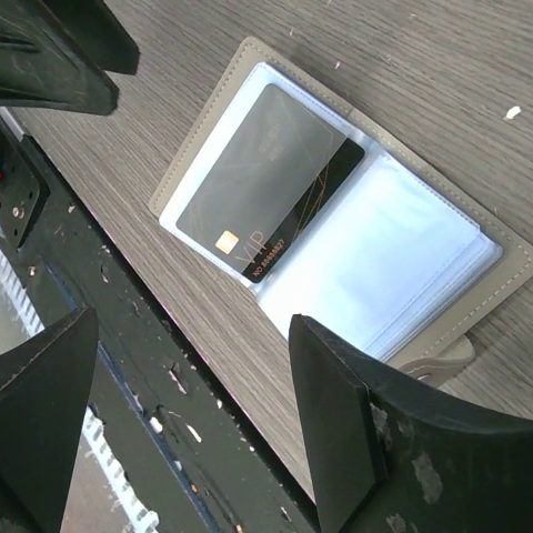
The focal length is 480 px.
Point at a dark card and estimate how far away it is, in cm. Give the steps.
Pixel: (288, 160)
Endpoints: (217, 255), (317, 117)
Size in pixels = √((317 - 217)² + (255 - 117)²) = 170 px
True size ≈ 8.3 cm
Distance from the camera = focal length · true size / size in pixels = 480 · 8.3 / 170 = 23.4 cm
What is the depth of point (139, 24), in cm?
32.4
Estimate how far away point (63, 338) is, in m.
0.12
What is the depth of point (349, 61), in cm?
22.5
